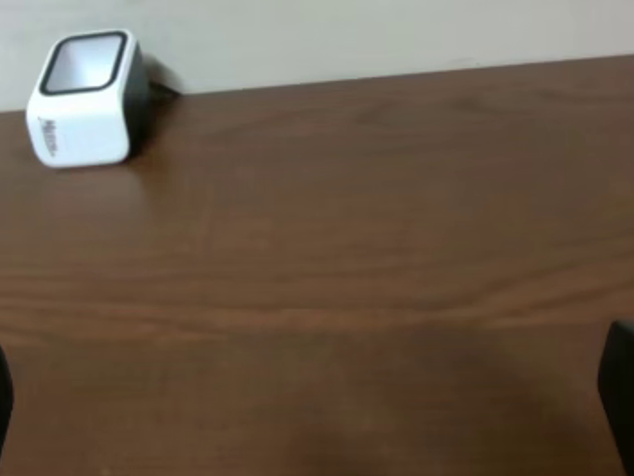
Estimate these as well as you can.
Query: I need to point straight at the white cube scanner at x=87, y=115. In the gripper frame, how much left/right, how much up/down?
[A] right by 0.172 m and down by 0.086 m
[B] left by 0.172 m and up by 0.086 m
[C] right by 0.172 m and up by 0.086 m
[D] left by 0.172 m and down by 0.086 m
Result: D
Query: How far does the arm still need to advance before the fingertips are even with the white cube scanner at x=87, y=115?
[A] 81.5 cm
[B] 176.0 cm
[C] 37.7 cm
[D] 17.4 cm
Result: C
